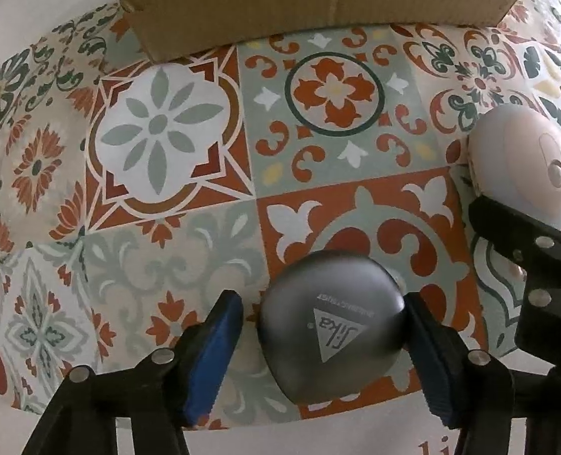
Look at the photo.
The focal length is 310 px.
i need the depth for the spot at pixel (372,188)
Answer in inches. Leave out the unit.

5.2

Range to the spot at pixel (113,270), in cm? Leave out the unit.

13.2

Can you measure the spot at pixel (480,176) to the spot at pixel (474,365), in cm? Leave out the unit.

8.5

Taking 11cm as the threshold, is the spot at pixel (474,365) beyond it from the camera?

nope

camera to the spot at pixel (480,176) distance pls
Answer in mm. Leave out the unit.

112

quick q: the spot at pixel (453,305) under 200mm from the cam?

yep

